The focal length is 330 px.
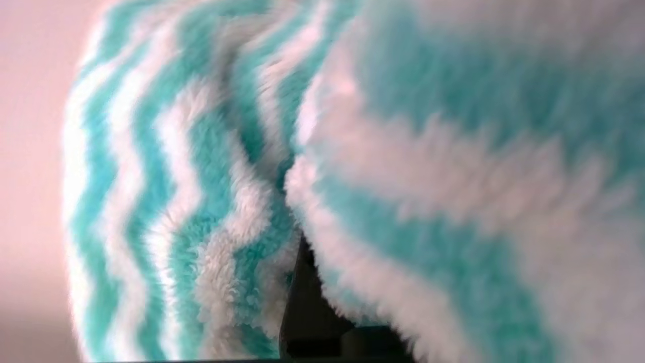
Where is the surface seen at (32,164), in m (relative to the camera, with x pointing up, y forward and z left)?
(0.010, 0.157, 0.141)

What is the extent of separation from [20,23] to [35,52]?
0.54 inches

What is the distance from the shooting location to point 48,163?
155 millimetres

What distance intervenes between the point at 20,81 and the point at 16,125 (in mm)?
21

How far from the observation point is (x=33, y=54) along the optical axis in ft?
0.485

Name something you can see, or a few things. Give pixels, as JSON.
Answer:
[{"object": "towel", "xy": [201, 177]}]

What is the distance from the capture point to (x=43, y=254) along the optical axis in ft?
0.524

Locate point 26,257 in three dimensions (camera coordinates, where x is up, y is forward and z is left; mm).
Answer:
(-36, 161, 148)

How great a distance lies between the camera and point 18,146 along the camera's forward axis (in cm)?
15.7

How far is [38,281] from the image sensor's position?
0.160m

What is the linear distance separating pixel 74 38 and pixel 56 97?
0.029 meters

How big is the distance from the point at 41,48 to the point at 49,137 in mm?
40

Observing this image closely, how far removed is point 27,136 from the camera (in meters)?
0.155

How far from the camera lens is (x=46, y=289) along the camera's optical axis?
6.26 inches

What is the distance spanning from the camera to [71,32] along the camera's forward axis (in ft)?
0.478
